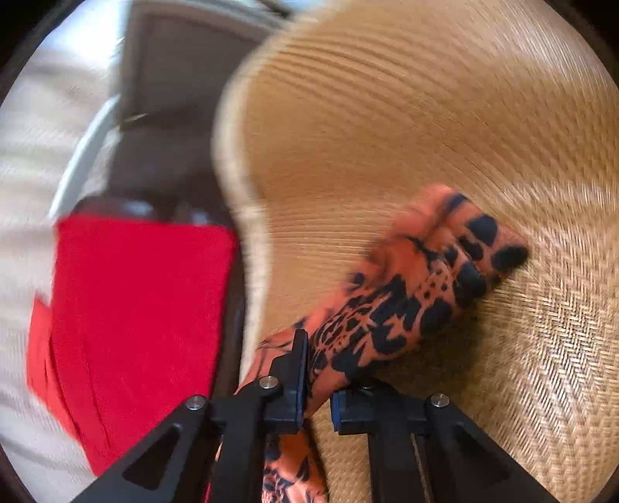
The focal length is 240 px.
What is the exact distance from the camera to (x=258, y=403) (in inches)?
2.68

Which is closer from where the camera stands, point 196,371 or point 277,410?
point 277,410

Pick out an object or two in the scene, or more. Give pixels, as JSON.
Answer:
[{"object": "coarse tan woven mat", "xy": [445, 127]}]

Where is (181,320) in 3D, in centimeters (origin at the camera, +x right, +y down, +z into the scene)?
(-21.1, 8.1, 33.8)

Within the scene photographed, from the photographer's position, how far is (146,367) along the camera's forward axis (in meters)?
0.328

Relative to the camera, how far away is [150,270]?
0.346m

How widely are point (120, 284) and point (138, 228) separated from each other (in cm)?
11.3

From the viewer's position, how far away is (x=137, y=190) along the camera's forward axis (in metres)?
0.349

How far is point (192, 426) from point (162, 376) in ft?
1.239

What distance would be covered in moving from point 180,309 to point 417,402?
1.217ft

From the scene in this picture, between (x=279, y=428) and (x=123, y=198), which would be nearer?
(x=279, y=428)

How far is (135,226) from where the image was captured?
35.3 cm

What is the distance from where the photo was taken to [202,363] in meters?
0.326

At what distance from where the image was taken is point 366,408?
0.234 feet

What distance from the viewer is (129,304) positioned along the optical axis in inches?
13.36

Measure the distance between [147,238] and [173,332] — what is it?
174mm

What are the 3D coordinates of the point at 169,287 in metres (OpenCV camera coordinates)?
(-0.237, 0.028, 0.346)
